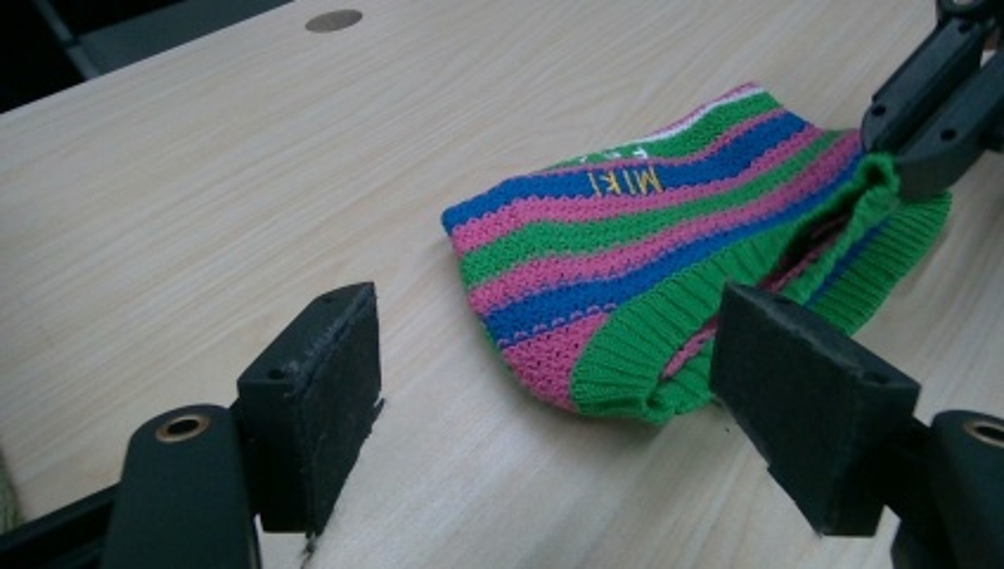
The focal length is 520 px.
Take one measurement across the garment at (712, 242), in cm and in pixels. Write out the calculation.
Real span ≈ 12.5 cm
Endpoints: (492, 343), (891, 162)
Span in the image = √((891 - 492)² + (343 - 162)²) = 438 px
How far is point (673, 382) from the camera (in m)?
0.159
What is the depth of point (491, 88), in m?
0.328
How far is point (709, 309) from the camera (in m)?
0.173
